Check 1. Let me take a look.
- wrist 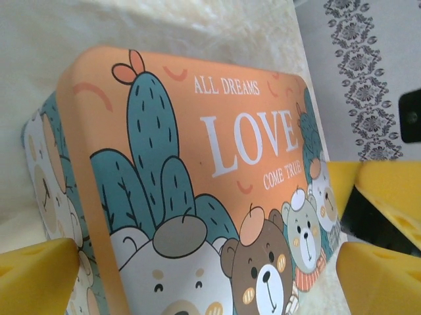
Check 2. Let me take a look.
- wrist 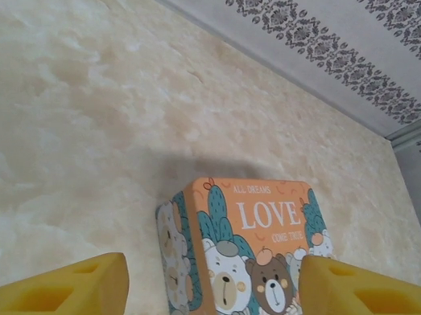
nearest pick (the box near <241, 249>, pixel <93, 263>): Pixel <93, 263>.
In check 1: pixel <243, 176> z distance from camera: 11 centimeters.
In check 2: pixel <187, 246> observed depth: 27 centimeters.
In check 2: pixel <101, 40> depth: 38 centimeters.
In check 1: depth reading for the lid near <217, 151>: 10 centimeters.
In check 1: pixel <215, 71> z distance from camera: 11 centimeters.
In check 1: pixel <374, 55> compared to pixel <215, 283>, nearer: Pixel <215, 283>.
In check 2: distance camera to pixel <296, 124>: 56 centimeters.
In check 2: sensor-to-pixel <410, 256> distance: 60 centimeters.
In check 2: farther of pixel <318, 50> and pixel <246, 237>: Pixel <318, 50>.
